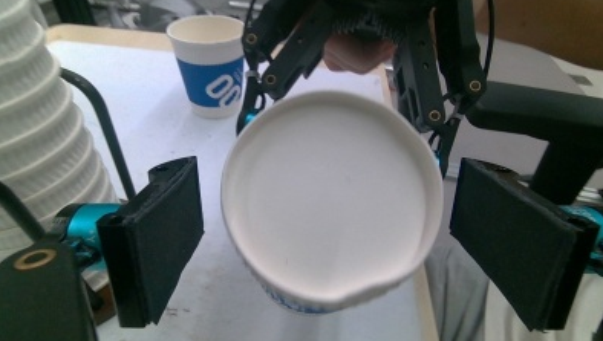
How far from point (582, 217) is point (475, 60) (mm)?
99 mm

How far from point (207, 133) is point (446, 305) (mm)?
295 mm

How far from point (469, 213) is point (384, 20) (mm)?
97 mm

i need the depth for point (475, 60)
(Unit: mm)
146 mm

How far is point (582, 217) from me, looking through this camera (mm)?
69 mm

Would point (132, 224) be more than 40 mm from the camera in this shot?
yes

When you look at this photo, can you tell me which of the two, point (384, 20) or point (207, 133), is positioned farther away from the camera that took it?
point (207, 133)

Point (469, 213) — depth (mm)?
96 mm

